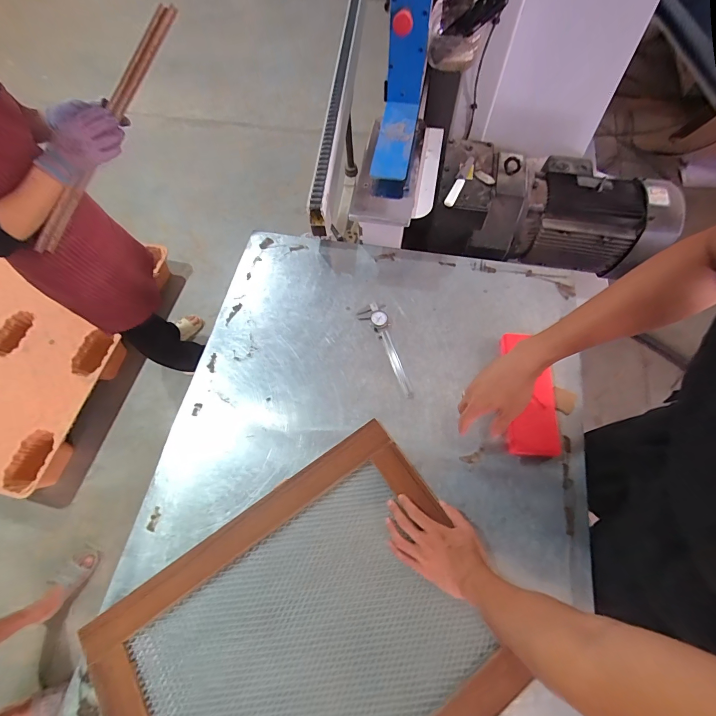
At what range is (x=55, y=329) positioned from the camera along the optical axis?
149.8cm

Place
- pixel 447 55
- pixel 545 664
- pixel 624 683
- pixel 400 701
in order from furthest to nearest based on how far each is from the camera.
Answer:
pixel 447 55, pixel 400 701, pixel 545 664, pixel 624 683

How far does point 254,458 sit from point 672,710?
0.600m

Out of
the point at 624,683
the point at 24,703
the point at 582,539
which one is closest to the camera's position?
the point at 624,683

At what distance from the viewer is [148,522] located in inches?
24.67

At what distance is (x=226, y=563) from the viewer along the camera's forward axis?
1.932ft

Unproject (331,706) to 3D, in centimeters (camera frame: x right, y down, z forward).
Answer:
(-4.0, 52.9, 52.7)

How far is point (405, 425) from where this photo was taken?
68.1cm

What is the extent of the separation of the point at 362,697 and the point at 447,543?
0.853 feet

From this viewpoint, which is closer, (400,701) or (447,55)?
(400,701)

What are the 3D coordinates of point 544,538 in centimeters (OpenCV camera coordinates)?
(32.7, 31.7, 60.9)

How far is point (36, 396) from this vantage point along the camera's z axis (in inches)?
55.09

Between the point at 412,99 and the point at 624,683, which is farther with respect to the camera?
the point at 412,99

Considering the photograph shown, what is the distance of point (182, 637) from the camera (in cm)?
55.2

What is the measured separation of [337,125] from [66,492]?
1.650 m

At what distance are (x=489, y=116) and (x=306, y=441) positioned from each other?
3.008 feet

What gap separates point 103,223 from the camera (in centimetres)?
92.6

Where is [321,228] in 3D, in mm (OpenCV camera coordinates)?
(-85, -305, 814)

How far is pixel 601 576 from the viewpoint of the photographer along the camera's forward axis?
0.613 metres

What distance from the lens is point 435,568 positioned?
54.9cm

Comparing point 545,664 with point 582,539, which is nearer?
point 545,664

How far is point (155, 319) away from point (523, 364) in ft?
4.651

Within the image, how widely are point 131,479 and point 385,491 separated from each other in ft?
3.923
